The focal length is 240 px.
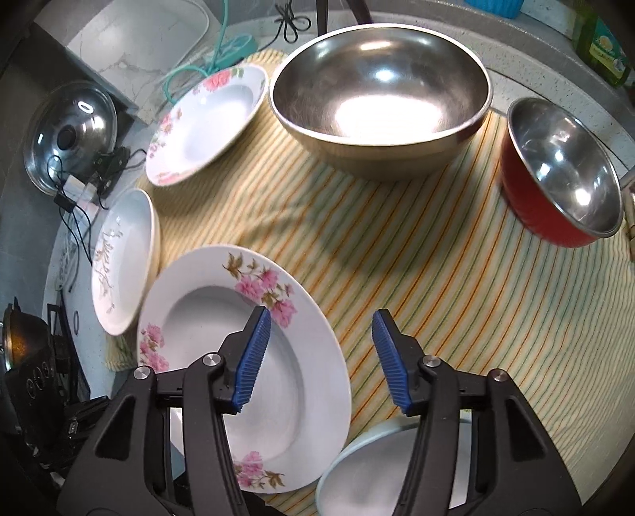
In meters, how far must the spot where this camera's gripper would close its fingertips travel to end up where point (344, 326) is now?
0.03

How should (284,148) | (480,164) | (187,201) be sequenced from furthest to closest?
(187,201) > (284,148) > (480,164)

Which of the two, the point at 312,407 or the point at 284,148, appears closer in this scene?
the point at 312,407

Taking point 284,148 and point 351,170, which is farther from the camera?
point 284,148

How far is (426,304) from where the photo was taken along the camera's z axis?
5.58 inches

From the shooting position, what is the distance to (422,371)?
0.07 meters

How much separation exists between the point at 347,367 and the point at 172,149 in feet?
1.01

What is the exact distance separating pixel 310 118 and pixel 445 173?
0.11m

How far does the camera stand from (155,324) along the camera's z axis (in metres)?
0.17

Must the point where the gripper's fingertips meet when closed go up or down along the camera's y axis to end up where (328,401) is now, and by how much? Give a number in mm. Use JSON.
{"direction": "down", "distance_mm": 49}

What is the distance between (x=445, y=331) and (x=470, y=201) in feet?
0.30

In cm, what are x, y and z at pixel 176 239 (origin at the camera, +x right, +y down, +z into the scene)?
(-14.8, -1.2, 22.4)

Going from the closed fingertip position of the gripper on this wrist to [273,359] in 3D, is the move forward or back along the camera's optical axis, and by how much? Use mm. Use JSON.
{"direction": "forward", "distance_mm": 26}

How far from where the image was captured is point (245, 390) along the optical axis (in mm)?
72

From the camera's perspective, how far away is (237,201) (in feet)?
0.67

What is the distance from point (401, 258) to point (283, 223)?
0.294 feet

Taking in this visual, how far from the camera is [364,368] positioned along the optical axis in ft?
0.48

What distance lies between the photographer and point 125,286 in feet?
0.80

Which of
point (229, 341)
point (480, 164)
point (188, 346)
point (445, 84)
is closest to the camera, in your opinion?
point (229, 341)

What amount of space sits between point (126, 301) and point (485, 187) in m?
0.39

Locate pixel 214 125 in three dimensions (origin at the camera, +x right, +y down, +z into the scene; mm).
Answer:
(-127, -154, 251)

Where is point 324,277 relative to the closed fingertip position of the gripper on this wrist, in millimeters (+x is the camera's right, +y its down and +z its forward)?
(3, -19, 38)

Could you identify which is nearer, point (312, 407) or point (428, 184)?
point (312, 407)

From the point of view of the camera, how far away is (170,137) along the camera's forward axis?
252mm

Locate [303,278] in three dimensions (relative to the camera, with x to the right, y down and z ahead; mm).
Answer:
(-11, 19, 171)

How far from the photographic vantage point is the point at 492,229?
138mm

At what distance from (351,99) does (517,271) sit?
0.587 feet
